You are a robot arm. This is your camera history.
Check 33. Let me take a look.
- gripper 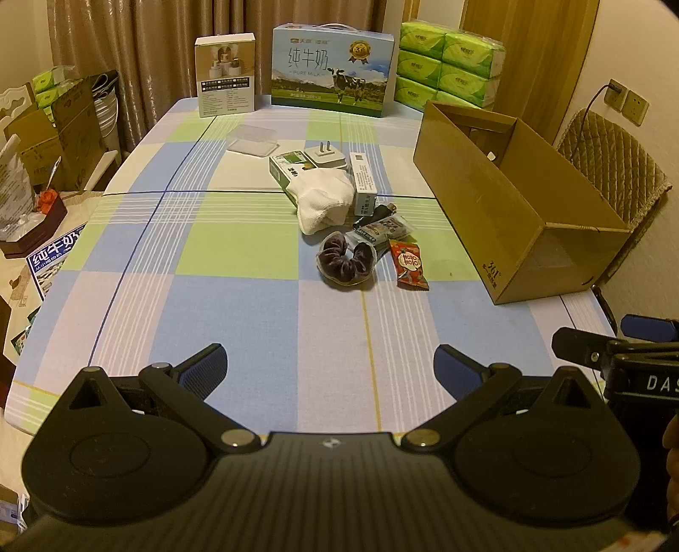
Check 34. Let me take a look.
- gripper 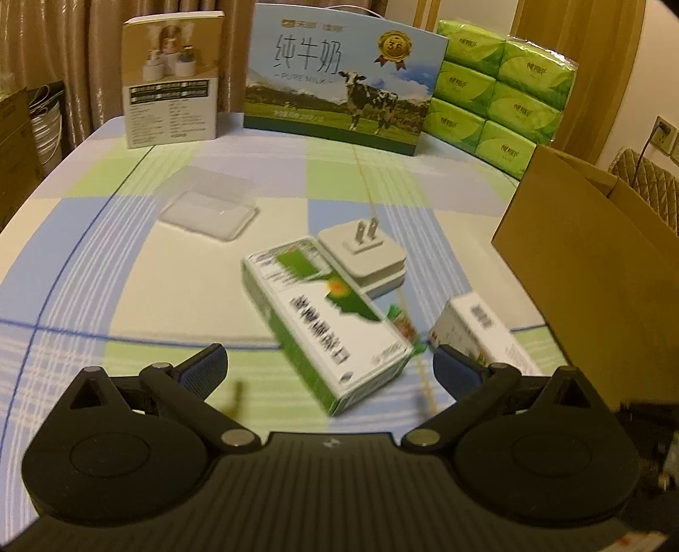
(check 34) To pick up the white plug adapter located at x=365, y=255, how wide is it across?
A gripper closing on the white plug adapter located at x=365, y=255 needs an opening of about 0.063 meters.
